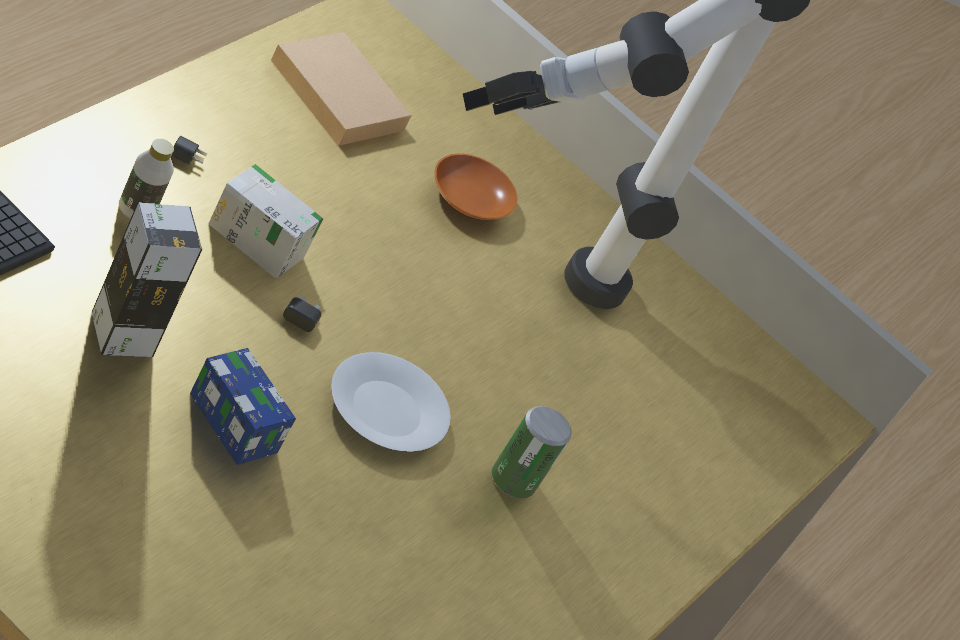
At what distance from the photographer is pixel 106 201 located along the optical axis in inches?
121.95

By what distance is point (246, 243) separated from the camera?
10.254ft

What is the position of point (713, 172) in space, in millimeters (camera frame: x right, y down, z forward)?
(514, -324, 5006)

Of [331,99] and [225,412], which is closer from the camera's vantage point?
[225,412]

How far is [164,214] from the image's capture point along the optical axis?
2.817 m

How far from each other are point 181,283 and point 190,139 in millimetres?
462

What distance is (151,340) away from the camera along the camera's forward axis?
291.2 cm

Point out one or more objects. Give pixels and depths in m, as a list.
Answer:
- bottle (148, 177): 3.041 m

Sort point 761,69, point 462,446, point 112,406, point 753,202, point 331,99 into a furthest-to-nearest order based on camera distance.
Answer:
point 761,69
point 753,202
point 331,99
point 462,446
point 112,406

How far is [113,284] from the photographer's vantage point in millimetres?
2878

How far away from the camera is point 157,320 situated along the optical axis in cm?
288.4

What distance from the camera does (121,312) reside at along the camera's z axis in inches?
112.29

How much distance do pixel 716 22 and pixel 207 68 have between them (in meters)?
0.825

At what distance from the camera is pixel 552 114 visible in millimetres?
3557

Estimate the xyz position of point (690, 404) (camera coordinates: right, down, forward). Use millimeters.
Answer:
(305, 122, 3297)

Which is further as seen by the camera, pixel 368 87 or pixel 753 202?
pixel 753 202

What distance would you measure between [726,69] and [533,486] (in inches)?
24.31

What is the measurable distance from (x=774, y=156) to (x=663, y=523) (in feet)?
7.128
